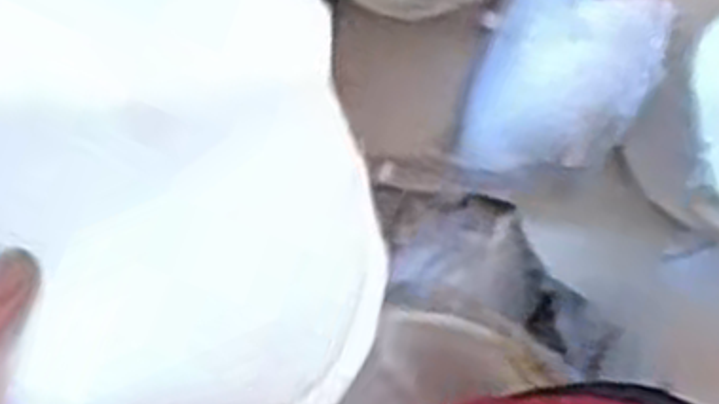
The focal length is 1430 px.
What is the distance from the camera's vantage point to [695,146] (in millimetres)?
598

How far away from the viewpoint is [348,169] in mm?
429

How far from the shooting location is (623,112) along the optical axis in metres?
0.618

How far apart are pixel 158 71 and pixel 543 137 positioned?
25.3cm

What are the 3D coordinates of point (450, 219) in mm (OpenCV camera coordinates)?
(43, 8, 678)

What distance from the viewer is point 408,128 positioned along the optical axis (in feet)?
2.132

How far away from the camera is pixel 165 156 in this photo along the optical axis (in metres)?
0.418

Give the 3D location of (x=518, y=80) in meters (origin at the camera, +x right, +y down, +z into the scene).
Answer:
(0.069, -0.053, 0.627)

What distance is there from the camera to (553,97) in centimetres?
62.1

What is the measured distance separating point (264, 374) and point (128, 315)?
45mm

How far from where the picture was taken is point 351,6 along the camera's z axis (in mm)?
627

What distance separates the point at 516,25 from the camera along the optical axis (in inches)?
24.74

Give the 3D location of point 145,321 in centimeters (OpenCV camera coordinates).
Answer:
(-6.4, 3.6, 42.9)

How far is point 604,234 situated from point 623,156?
37 mm

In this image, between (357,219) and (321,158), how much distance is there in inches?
0.85

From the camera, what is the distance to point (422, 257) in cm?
67.3

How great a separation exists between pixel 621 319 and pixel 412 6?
173 millimetres

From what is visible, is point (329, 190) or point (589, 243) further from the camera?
point (589, 243)

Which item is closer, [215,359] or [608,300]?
[215,359]

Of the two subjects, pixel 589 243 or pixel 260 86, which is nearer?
pixel 260 86

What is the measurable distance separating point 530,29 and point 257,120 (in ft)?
0.774
